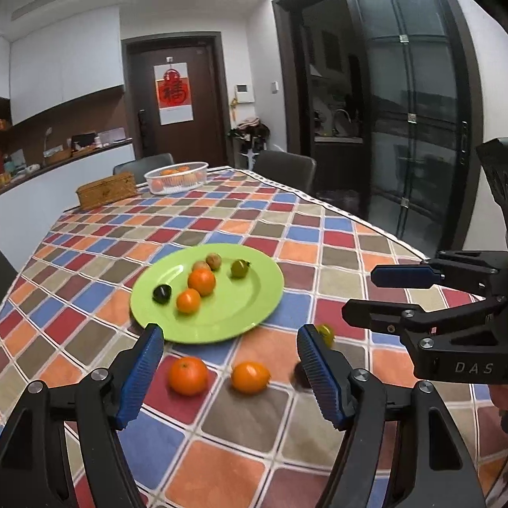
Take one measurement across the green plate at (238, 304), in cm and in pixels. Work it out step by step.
Real span ≈ 21.3 cm
Edges: (131, 309), (282, 277)
Span in pixels = √((282 - 131)² + (309 - 277)²) = 154 px
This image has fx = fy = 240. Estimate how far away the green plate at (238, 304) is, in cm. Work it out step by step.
Depth = focal length × real span / span in pixels = 240 × 21.3 / 154 = 33.2 cm
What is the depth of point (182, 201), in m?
0.749
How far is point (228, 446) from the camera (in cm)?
16.6
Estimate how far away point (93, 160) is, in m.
1.562
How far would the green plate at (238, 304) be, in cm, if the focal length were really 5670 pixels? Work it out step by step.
Depth = focal length × real span / span in pixels = 5670 × 21.3 / 154 = 784.2 cm
